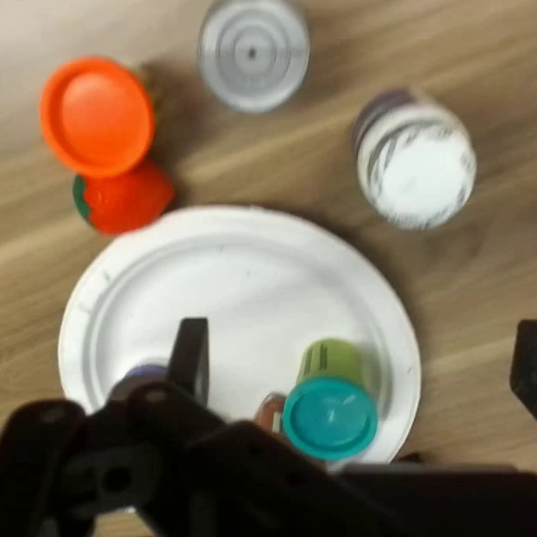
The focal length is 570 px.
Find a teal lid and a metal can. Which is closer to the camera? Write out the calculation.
Teal lid: pixel (331, 411), depth ≈ 30.9 cm
Metal can: pixel (254, 28), depth ≈ 22.3 cm
Comparison: 22.3 < 30.9
Answer: metal can
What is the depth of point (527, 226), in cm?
31.0
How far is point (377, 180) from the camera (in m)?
0.22
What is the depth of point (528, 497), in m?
0.09
